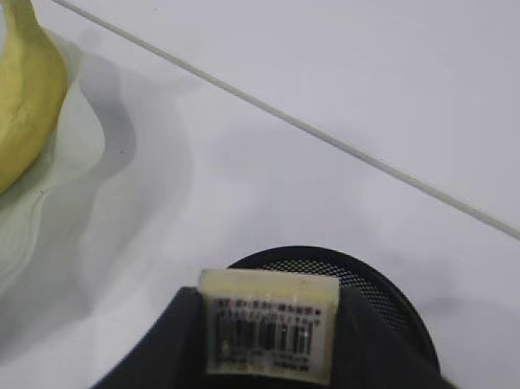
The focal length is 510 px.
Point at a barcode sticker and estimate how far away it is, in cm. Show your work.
Position in the image: (271, 319)
Edges: (261, 375), (270, 272)
Size in pixels = sqrt((270 - 261)**2 + (375 - 272)**2) = 103 px
Real size ~ 2.2 cm
Depth = focal length * real size / size in pixels = 510 * 2.2 / 103 = 10.9 cm
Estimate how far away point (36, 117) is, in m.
0.299
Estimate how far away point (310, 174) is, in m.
0.318
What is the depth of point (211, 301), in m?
0.110
